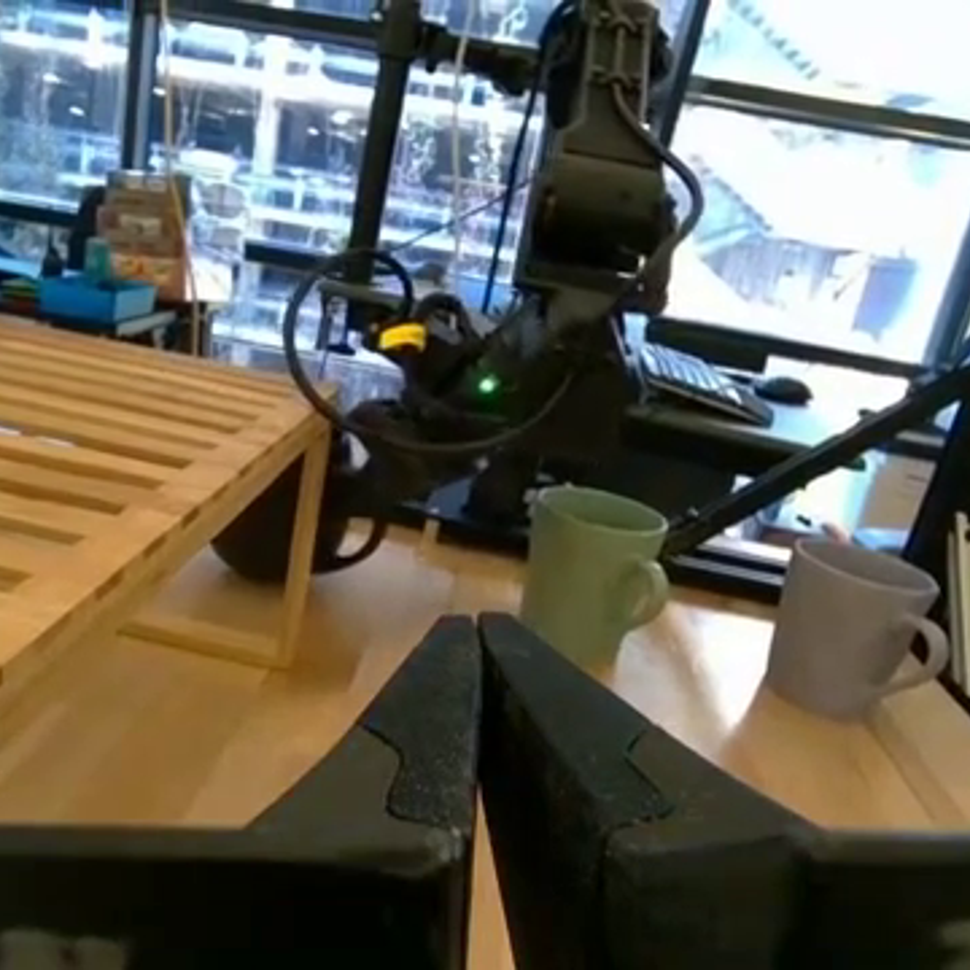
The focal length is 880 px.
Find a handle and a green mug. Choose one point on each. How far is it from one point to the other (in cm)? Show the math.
Handle: pixel (914, 621), depth ~ 55.2 cm
Green mug: pixel (591, 577), depth ~ 57.3 cm
Offset across the image ~ 20.4 cm
Depth offset = 57.3 - 55.2 = 2.1 cm
Distance = sqrt(offset across the image**2 + depth offset**2) = sqrt(20.4**2 + 2.1**2) = 20.5 cm
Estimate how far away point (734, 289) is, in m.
3.378
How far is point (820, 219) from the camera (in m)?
3.262
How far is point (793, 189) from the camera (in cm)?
324.6
